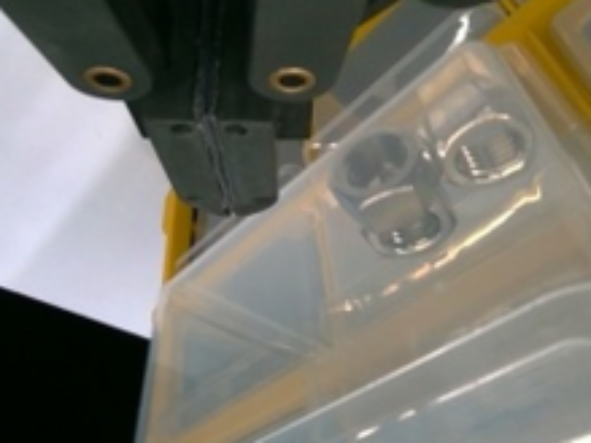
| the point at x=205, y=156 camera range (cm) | 9 |
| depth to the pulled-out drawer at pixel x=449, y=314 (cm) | 18 |
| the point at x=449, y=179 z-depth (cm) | 21 |
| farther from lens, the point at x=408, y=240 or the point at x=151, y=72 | point at x=408, y=240 |
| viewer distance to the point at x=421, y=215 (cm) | 22 |
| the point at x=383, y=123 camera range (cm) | 25 |
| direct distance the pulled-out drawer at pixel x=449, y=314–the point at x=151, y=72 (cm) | 14 |
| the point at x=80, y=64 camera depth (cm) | 7 |
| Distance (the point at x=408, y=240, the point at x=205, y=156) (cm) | 14 |
